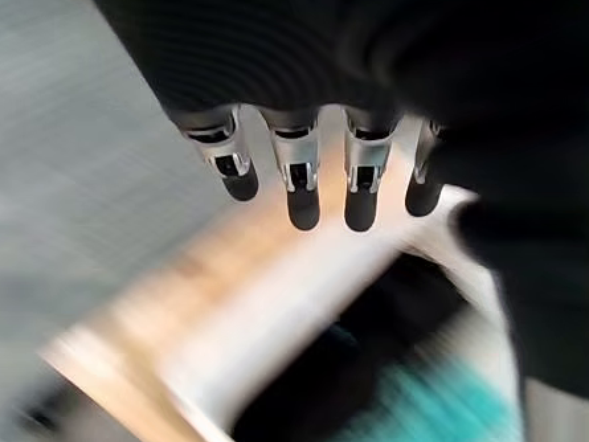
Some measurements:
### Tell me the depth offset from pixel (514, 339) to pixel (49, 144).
The depth offset of pixel (49, 144) relative to pixel (514, 339) is 690 millimetres.

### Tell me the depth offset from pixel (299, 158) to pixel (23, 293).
The depth offset of pixel (23, 293) relative to pixel (299, 158) is 528 millimetres.

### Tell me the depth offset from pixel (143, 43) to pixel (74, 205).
The depth offset of pixel (74, 205) relative to pixel (143, 43) is 687 millimetres.

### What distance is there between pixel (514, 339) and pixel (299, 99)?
The Euclidean distance from pixel (514, 339) to pixel (299, 99) measures 67 millimetres.

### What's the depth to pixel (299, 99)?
The camera sees pixel (299, 99) at a depth of 85 millimetres.

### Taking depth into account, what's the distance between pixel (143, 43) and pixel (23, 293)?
Taking depth into account, pixel (143, 43) and pixel (23, 293) are 749 millimetres apart.

